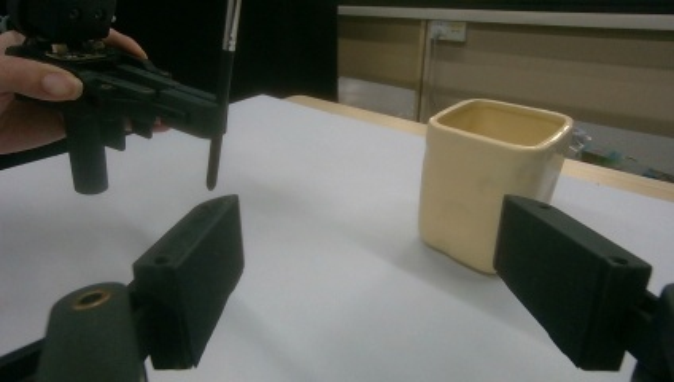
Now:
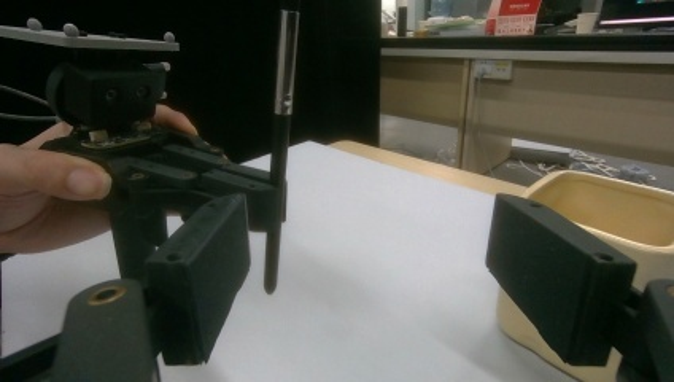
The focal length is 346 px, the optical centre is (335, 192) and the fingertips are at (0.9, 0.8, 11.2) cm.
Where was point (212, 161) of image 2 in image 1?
[164, 82]
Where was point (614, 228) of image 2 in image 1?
[503, 137]
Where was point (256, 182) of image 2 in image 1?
[205, 100]
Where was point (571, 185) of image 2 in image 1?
[480, 112]
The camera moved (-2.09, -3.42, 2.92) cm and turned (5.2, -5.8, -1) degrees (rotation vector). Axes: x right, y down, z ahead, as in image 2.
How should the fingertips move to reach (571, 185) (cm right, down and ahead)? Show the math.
In image 1: (480, 112)
Lens distortion: small
Without the rotation = (480, 112) rotated by (-5.2, 5.8, 1) degrees = (521, 144)
Shift in x = 521 - 571 = -50 px
Pixels from centre = 521 - 335 = 186 px
Depth = (focal length * move right - pixels from centre * move ahead) / shift = (346 * (-2.09) - 186 * 2.92) / (-50) = (-723.14 - 543.12) / (-50) = -1266.26 / (-50) = 25.3 cm
Right of the camera: about 17.4 cm
Down from the camera: about -0.5 cm
Offset = (right, down, depth) - fingertips = (17.4, -0.5, 25.3) - (0.9, 0.8, 11.2) = (16.5, -1.3, 14.1) cm
Would the fingertips close on that exact spot? no
